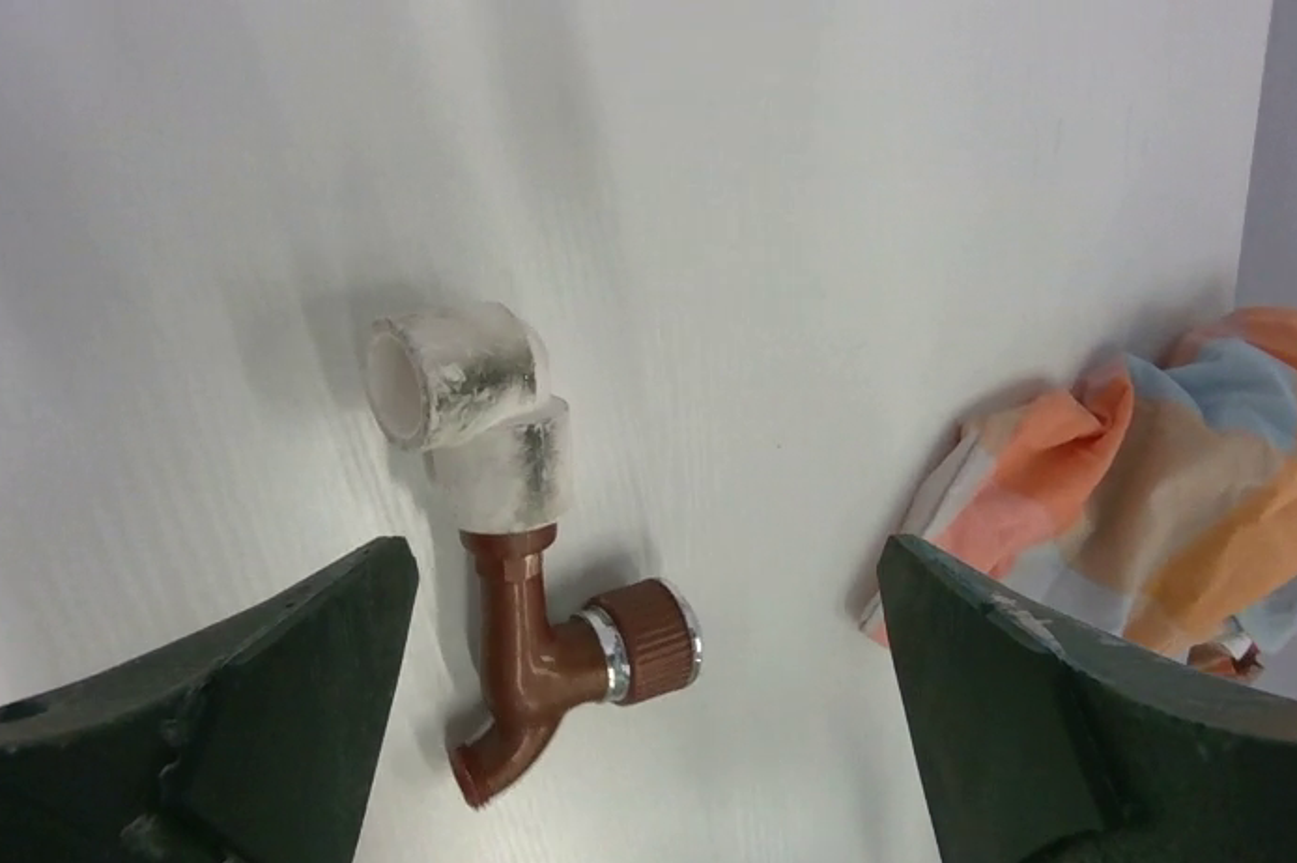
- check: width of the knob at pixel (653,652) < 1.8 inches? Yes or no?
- yes
